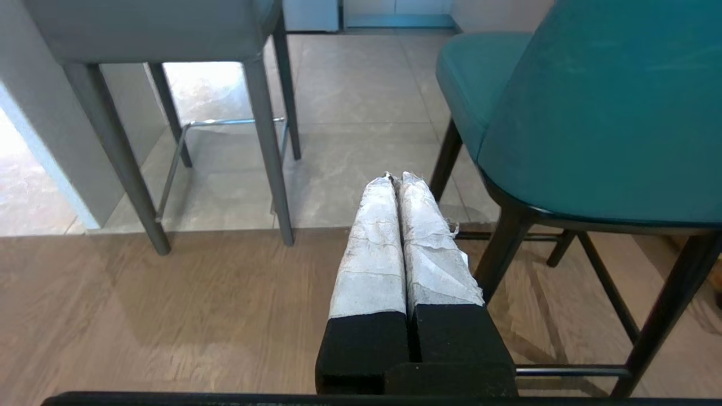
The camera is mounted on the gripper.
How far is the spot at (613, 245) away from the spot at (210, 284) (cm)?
115 cm
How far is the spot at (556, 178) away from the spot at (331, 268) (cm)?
74 cm
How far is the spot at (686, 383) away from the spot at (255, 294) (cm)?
101 cm
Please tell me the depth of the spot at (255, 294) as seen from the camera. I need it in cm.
94 cm
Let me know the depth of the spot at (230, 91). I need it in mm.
1750 mm
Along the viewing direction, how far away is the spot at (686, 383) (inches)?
31 in
